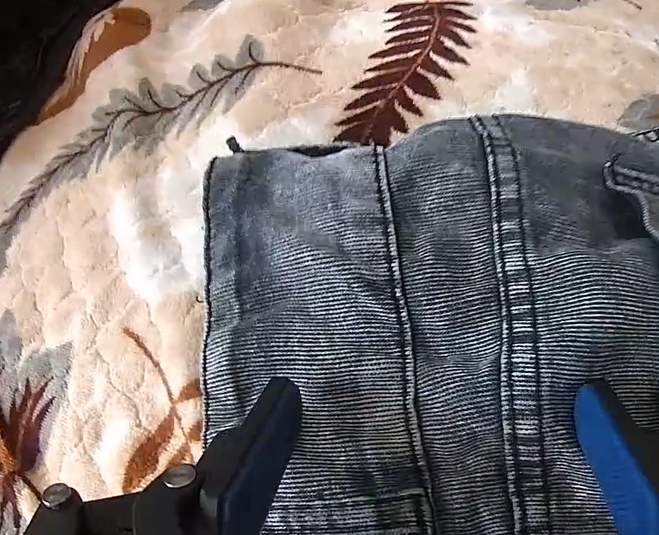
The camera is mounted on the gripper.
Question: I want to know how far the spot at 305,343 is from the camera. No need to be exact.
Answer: about 14 cm

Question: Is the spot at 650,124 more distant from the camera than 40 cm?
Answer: no

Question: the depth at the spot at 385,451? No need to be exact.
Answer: about 12 cm

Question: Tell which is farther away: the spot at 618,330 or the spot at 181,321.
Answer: the spot at 181,321

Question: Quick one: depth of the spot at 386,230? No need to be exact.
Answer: about 14 cm

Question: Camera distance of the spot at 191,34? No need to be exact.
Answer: about 29 cm

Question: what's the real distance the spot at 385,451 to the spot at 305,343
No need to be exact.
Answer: about 4 cm

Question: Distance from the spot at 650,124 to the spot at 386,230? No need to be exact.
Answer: about 18 cm

